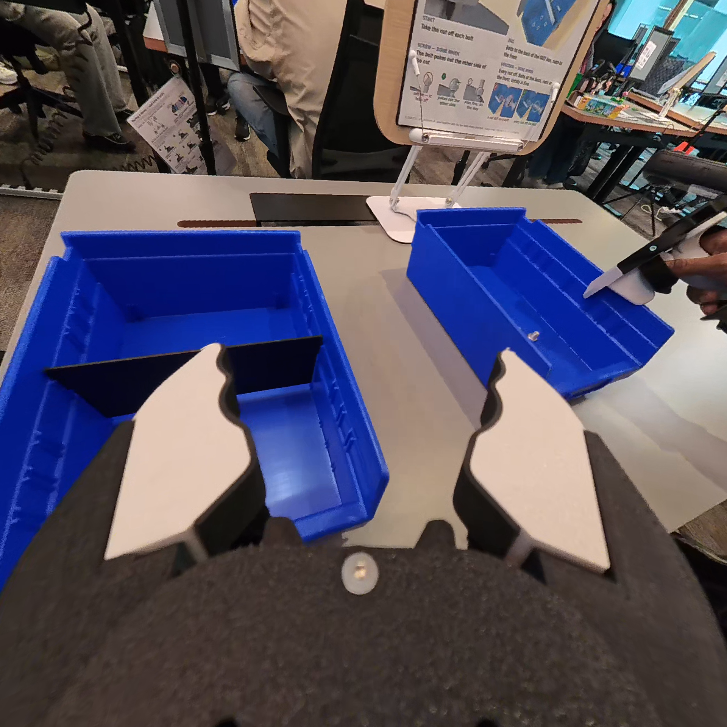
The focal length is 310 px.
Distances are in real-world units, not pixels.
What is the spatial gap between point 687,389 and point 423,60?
0.599 meters

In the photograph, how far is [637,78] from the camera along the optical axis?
254.4 centimetres

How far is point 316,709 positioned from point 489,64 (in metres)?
0.628

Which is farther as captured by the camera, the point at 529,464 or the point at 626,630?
the point at 529,464

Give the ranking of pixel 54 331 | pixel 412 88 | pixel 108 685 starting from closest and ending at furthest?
pixel 108 685 < pixel 54 331 < pixel 412 88

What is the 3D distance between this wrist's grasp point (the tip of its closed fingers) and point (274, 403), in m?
0.205

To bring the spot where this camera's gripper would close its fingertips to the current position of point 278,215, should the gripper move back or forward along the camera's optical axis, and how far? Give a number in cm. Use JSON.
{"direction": "forward", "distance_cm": 39.6}

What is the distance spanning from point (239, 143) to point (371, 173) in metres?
1.792

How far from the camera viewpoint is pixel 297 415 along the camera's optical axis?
315mm

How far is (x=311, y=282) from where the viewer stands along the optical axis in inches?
12.13

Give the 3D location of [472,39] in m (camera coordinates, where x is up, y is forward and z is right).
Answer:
(0.426, 0.401, 0.143)

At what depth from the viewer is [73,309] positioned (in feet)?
0.841

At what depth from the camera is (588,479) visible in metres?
0.070

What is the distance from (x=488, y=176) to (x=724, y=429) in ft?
10.659

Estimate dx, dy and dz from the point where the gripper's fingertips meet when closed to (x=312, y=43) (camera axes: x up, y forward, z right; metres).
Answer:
(0.962, 0.784, -0.153)

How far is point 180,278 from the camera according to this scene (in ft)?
1.092

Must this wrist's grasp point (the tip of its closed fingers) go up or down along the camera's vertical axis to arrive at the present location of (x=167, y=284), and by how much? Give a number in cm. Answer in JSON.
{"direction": "up", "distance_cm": 7.7}

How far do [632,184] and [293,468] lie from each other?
197.37 inches

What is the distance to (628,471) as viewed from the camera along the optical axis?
35.3 centimetres

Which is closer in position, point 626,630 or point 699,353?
point 626,630

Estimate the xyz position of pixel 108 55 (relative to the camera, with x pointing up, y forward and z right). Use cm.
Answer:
(184.5, 182.7, -152.5)

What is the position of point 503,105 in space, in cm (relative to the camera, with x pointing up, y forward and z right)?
(39.9, 47.2, 21.6)

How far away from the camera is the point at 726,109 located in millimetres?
2096

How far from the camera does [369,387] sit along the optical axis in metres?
0.357

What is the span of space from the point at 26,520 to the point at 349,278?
1.339 ft

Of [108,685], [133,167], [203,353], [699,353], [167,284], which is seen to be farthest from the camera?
[133,167]

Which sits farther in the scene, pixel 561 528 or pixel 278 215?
pixel 278 215
